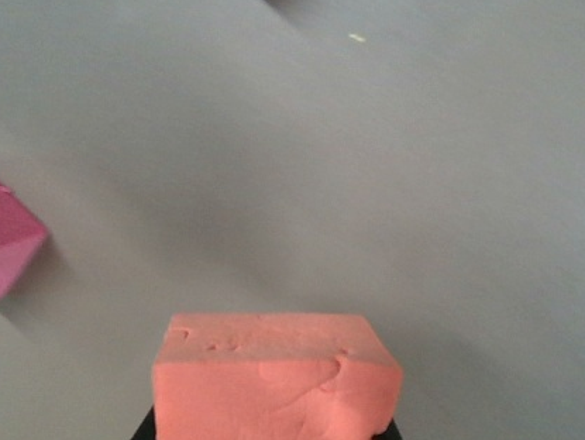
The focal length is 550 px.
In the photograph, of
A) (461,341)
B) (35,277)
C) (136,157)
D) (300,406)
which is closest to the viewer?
(300,406)

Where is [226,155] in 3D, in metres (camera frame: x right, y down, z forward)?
(-0.034, -0.033, 0.286)

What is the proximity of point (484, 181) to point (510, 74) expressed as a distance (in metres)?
0.05

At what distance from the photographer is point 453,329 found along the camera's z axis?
276mm

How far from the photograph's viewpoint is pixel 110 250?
0.32 metres

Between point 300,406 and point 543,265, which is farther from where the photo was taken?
point 543,265

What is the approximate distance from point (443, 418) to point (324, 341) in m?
0.17

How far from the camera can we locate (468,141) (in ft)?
0.84

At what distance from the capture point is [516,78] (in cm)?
24.5

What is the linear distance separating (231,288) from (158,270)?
0.04 meters

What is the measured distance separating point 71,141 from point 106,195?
1.38 inches

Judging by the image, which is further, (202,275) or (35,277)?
(35,277)

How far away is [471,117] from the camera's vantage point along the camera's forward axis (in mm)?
253

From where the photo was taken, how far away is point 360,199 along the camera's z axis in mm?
274

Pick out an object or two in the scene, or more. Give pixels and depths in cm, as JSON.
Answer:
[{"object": "orange block", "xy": [272, 436], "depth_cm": 13.0}]

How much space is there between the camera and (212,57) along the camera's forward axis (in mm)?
278

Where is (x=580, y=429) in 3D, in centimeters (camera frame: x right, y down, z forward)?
(14.7, 10.7, 26.9)

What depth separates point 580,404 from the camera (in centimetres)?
26.7
